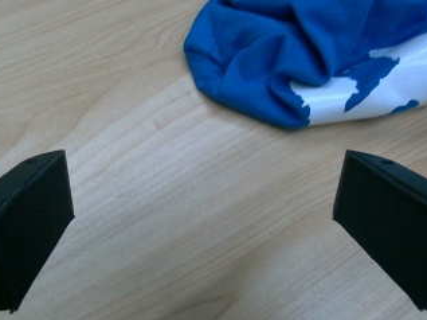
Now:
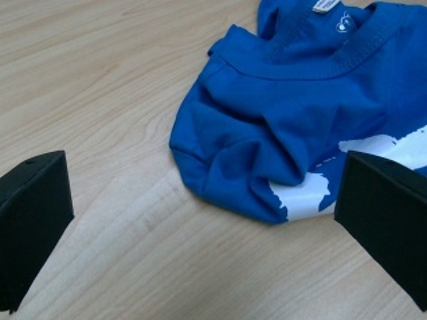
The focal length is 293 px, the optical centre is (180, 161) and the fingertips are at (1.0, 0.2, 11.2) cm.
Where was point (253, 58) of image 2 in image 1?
out of view
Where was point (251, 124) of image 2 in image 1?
[276, 20]
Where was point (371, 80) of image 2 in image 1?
out of view
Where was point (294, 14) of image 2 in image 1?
out of view
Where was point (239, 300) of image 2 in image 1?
[252, 199]
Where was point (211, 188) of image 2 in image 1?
[227, 89]
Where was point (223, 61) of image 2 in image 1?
out of view
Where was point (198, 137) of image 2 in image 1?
[215, 39]
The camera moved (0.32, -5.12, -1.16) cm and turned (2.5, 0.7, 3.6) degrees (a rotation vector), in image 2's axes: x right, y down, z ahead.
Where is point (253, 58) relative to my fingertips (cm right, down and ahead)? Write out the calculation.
Same point in image 1: out of view, so can't triangulate
Depth by eye ~ 22.2 cm
Right of the camera = (x - centre x) * depth / focal length = (253 - 180) * 22.2 / 293 = 5.5 cm
Down from the camera = (y - centre y) * depth / focal length = (58 - 161) * 22.2 / 293 = -7.8 cm
Offset = (right, down, depth) - fingertips = (5.5, -7.8, 22.2) - (1.0, 0.2, 11.2) = (4.5, -8.0, 11.0) cm
Between the fingers? no
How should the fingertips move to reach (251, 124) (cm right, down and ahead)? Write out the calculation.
Same point in image 1: (276, 20)
Lens distortion: small
Corrected for the turn = (276, 20) rotated by (-2.5, -0.7, -3.6) degrees = (262, 30)
Disparity in y = 30 - 124 = -94 px
Pixels from centre = 30 - 161 = -131 px
Depth = (focal length * move down - pixels from centre * move ahead) / disparity = (293 * (-5.12) - (-131) * (-1.16)) / (-94) = (-1500.16 - 151.96) / (-94) = -1652.12 / (-94) = 17.6 cm
Right of the camera = (x - centre x) * depth / focal length = (251 - 180) * 17.6 / 293 = 4.3 cm
Down from the camera = (y - centre y) * depth / focal length = (124 - 161) * 17.6 / 293 = -2.2 cm
Offset = (right, down, depth) - fingertips = (4.3, -2.2, 17.6) - (1.0, 0.2, 11.2) = (3.3, -2.4, 6.4) cm
Between the fingers? no
